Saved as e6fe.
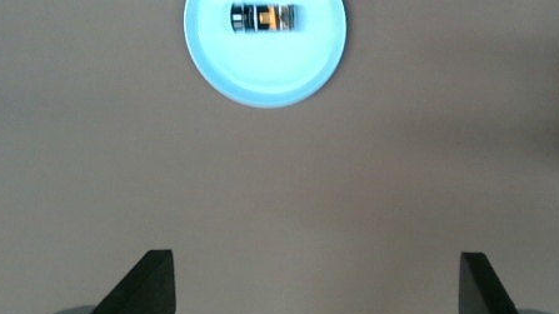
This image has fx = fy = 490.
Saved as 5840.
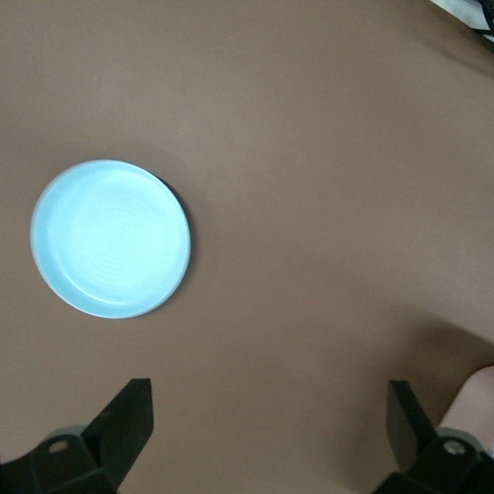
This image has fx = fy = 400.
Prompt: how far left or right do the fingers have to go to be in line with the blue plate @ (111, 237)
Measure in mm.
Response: Left by 209 mm.

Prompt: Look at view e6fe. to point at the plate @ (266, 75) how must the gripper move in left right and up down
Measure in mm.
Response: Left by 86 mm, then up by 49 mm.

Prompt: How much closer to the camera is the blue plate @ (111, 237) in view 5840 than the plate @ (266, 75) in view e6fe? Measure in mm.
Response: 99 mm.

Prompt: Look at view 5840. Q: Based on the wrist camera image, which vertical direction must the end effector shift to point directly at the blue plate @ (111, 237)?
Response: Up.

